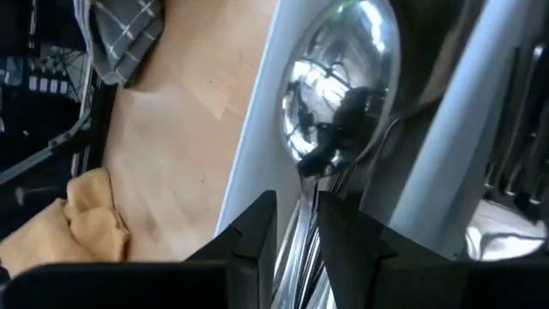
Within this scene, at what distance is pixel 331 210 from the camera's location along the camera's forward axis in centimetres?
8.7

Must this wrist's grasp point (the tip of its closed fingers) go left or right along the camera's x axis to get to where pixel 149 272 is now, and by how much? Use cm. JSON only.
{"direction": "left", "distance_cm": 2.6}

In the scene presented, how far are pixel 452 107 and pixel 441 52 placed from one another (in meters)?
0.035

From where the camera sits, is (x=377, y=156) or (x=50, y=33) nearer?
(x=377, y=156)

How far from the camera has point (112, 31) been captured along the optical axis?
0.278 meters

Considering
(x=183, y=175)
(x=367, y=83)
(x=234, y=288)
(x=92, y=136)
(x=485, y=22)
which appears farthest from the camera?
(x=92, y=136)

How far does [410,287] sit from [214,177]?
7.12 inches

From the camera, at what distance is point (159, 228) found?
287 mm

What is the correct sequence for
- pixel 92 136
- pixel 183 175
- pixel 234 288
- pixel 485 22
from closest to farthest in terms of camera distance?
1. pixel 234 288
2. pixel 485 22
3. pixel 183 175
4. pixel 92 136

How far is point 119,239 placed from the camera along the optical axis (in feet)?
1.114

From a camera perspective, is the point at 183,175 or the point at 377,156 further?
the point at 183,175

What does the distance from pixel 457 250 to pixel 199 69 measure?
21.5cm

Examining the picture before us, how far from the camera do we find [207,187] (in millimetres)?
222

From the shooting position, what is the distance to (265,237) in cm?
6.7

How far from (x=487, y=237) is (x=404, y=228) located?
0.075ft

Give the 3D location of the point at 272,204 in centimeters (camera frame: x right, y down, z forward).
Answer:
(-0.1, 1.5, 8.7)

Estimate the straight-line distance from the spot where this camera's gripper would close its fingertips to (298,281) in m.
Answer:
0.044

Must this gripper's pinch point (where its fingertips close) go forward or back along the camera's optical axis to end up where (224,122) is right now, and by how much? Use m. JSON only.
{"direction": "forward", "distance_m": 0.097}

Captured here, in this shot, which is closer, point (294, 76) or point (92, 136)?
point (294, 76)

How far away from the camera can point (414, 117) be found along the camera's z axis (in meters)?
0.099

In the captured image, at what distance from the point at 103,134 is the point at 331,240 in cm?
43.6

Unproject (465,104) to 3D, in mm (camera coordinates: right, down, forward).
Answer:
(46, -12, 67)

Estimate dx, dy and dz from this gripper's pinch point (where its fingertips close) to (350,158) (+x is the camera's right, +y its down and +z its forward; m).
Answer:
(0.015, -0.018, -0.014)

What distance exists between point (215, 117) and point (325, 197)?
141mm

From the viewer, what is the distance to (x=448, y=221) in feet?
0.259

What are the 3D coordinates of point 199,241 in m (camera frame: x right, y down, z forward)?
(-0.062, 0.071, 0.230)

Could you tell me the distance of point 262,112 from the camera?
0.105 meters
